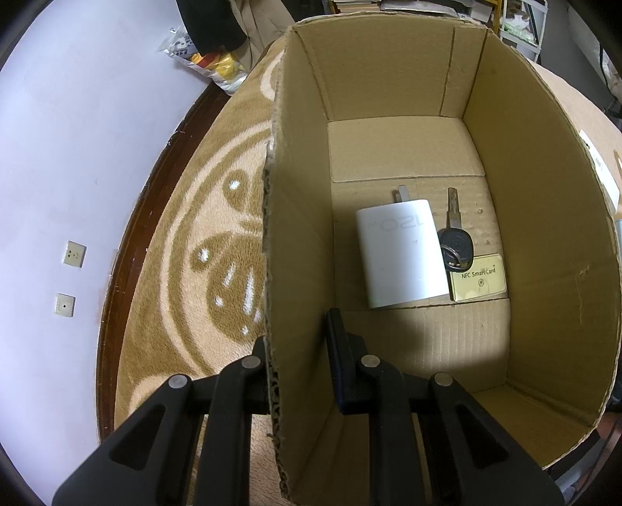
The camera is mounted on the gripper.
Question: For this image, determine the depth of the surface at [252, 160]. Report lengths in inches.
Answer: 9.0 inches

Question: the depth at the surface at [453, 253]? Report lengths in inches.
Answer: 5.4 inches

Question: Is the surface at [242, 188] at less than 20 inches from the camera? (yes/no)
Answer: yes

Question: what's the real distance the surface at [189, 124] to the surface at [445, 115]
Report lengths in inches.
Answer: 42.1 inches

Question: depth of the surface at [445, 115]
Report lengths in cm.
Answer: 16.8 centimetres

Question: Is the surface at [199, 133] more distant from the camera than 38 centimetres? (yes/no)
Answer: yes

